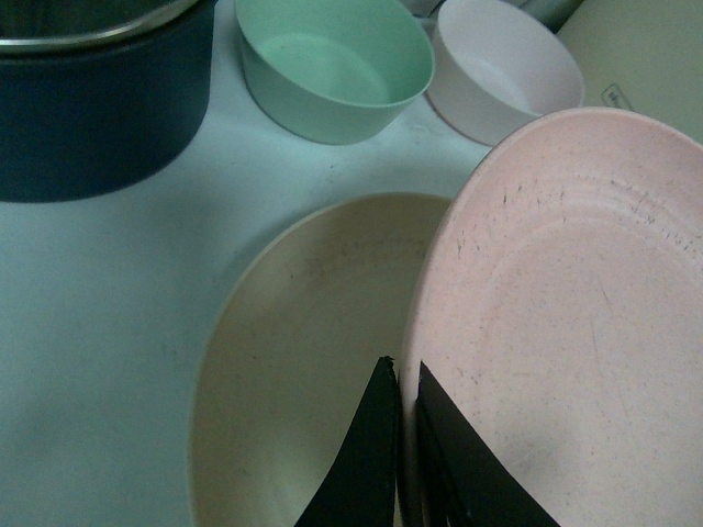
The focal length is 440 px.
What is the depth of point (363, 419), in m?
0.079
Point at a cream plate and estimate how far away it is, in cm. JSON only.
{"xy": [296, 363], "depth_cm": 19.0}
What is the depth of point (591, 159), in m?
0.162
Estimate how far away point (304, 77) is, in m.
0.286
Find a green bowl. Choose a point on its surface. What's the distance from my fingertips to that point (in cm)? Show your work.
Where the fingertips would meet: at (389, 362), depth ≈ 10.2 cm
Green bowl: at (335, 66), depth ≈ 30.0 cm
Forward = object depth - fingertip depth = 30.0 - 10.2 = 19.8 cm
Right of the fingertips ≈ -2.0 cm
Down from the fingertips ≈ -16.1 cm
Distance = √(forward² + right² + down²) = √(19.8² + (-2.0)² + (-16.1)²) = 25.6 cm
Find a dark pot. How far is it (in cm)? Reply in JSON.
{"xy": [98, 99], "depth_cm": 15.7}
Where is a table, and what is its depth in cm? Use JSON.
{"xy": [98, 307], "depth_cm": 18.5}
